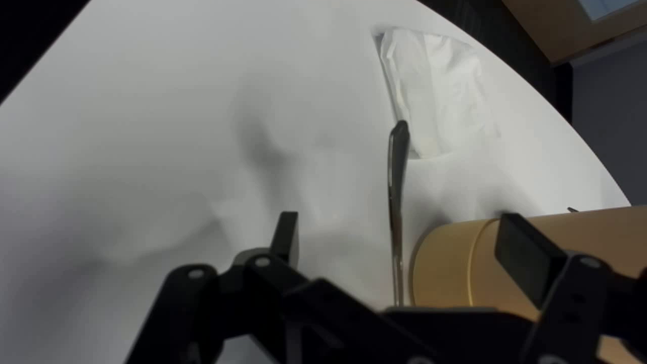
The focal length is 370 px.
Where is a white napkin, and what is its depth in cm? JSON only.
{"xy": [432, 63], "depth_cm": 31.3}
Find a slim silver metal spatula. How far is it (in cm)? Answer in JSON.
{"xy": [398, 138], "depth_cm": 16.1}
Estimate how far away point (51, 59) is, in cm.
15.7
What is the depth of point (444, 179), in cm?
30.7
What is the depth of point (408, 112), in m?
0.281
